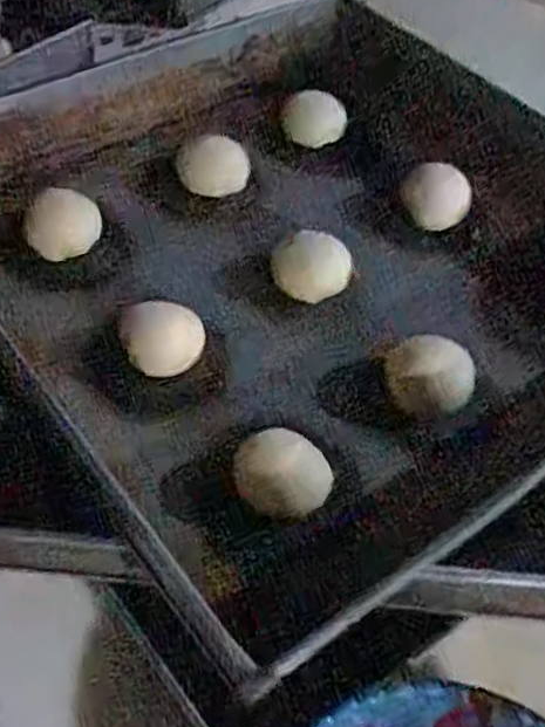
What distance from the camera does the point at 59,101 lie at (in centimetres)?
51.4

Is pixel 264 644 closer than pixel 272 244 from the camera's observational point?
Yes

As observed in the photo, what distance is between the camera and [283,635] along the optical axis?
0.416m

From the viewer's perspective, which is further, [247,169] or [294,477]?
[247,169]

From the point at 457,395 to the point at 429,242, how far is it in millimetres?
160

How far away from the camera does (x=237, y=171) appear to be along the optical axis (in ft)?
1.748

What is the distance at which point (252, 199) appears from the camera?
536 millimetres

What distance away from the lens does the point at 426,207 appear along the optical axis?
0.536 m

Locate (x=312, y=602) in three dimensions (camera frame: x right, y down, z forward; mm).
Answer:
(23, 137, 417)

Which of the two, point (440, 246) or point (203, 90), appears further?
point (203, 90)

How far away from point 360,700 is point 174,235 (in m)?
0.311

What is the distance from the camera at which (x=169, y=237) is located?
1.627ft

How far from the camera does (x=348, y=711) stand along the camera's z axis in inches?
15.83

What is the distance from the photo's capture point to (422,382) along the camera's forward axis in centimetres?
41.6

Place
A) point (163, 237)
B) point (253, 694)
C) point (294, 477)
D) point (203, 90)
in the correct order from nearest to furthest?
point (294, 477) → point (253, 694) → point (163, 237) → point (203, 90)

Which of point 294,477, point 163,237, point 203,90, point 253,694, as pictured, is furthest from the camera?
point 203,90

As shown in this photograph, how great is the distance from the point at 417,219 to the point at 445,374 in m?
0.165

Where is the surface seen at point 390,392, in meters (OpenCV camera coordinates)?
(0.067, 0.017, 0.421)

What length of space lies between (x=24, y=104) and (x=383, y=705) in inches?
17.54

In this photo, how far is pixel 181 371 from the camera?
43.9cm

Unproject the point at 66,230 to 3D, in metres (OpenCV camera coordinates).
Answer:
(-0.137, -0.089, 0.479)

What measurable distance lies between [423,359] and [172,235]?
0.190 meters

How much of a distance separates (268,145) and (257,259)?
0.130 metres
